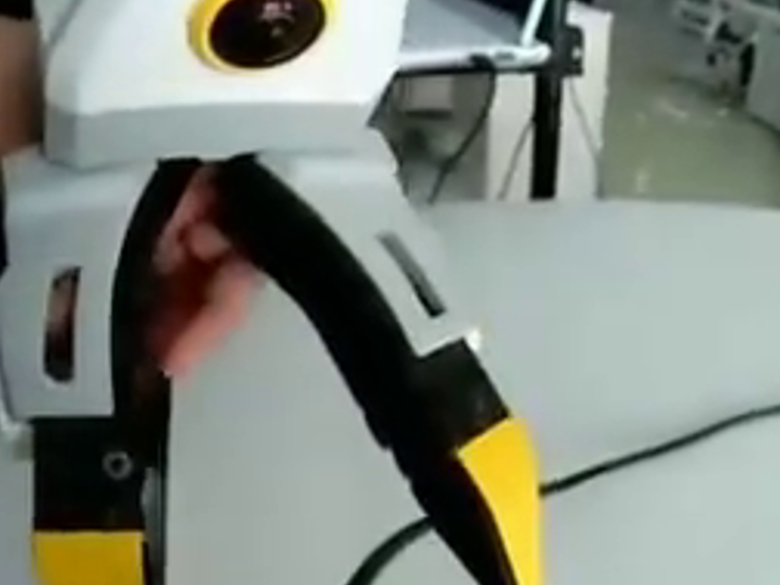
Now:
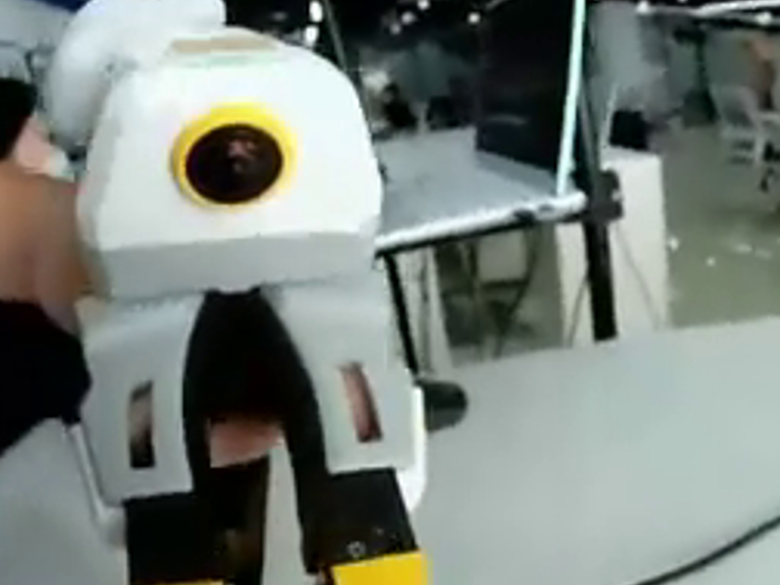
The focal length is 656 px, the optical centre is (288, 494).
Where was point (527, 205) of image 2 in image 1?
[485, 50]
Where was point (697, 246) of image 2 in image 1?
[631, 101]
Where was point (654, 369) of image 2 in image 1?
[601, 239]
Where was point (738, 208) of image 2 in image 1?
[682, 78]
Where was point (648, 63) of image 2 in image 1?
out of view
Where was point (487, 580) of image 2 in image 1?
hidden
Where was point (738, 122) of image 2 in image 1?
out of view
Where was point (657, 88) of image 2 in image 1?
out of view
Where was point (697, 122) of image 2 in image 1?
out of view
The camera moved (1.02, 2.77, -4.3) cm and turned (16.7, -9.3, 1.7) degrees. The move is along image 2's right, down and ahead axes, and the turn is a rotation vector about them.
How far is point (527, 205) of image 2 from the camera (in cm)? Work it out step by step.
Match in image 1: (485, 50)
Lens distortion: too large to triangulate
Depth ≈ 52.6 cm
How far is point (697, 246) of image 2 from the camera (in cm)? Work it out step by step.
Match in image 1: (631, 101)
Lens distortion: too large to triangulate
Depth ≈ 292.1 cm
